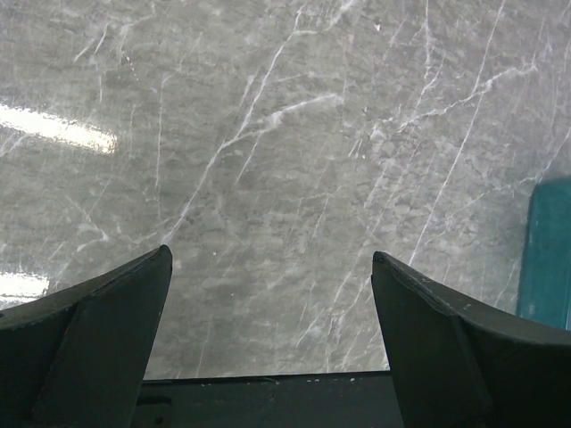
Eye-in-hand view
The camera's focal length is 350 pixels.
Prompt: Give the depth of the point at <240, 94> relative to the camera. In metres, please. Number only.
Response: 0.335

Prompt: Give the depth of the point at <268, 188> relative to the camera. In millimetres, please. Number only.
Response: 354

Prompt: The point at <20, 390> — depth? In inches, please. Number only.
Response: 2.6

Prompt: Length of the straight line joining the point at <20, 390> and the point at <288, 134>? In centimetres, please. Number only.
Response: 32.4

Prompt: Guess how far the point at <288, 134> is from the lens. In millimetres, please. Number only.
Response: 363

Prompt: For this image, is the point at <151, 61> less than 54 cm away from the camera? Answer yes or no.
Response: Yes.

